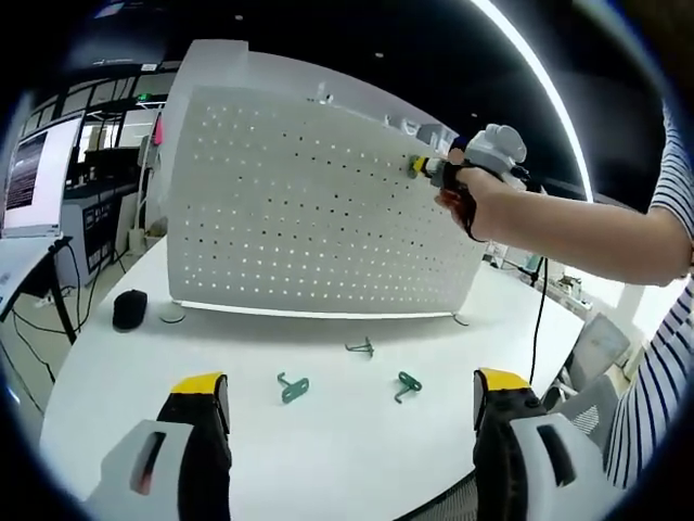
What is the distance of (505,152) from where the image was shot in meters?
0.207

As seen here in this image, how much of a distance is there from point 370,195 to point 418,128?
2.833 m

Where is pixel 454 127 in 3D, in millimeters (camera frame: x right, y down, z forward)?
(1693, -2239, 2886)

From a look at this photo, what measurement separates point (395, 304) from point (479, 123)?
11.763 feet

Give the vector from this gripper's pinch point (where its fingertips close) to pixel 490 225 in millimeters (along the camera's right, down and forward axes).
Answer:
(146, -94, 74)

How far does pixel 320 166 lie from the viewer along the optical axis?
33.1 centimetres

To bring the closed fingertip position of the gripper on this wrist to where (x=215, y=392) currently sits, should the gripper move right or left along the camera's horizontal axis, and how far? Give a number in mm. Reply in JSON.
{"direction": "left", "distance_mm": 56}

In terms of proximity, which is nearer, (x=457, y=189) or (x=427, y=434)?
(x=427, y=434)

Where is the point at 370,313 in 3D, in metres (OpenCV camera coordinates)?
(0.046, 0.098, 0.488)

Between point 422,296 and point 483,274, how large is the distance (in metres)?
1.026

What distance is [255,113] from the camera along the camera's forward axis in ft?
0.855

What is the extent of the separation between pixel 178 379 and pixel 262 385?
4.58 inches

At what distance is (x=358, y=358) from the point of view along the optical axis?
35.8 cm

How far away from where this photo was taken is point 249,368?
0.900 feet

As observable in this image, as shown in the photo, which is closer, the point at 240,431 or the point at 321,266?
the point at 240,431

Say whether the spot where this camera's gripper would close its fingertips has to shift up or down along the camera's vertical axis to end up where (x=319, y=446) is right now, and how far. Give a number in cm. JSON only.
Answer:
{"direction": "down", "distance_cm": 14.5}

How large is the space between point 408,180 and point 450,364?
0.360m

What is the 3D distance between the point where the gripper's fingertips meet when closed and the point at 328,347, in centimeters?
25.7

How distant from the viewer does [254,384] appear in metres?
0.251

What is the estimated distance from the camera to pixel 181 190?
0.871 feet

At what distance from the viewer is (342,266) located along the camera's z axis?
41.6 centimetres

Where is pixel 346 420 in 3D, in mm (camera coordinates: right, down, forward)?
(-3, 188, 238)

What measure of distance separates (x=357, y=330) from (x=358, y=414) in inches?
7.66

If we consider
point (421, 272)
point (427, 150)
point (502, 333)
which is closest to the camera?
point (427, 150)

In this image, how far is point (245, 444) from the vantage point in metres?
0.169

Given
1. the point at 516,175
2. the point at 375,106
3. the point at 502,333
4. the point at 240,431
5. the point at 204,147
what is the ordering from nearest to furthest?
1. the point at 240,431
2. the point at 516,175
3. the point at 204,147
4. the point at 502,333
5. the point at 375,106

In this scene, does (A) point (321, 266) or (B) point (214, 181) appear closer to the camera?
(B) point (214, 181)
